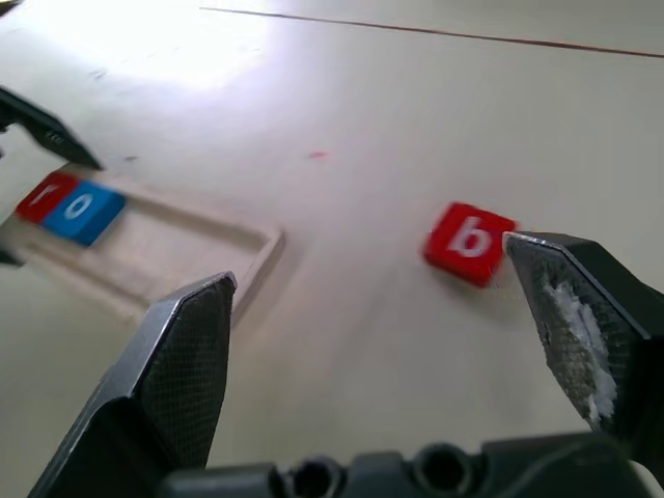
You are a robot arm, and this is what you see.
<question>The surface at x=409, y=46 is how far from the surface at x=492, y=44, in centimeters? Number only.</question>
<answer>5.2</answer>
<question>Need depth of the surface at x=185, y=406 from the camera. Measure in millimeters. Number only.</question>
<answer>72</answer>
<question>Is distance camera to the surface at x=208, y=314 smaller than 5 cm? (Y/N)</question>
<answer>N</answer>
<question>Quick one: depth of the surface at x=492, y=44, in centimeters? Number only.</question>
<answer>25.5</answer>
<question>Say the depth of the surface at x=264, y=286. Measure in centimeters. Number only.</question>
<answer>18.8</answer>
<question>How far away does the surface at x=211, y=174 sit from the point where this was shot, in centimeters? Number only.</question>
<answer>24.1</answer>
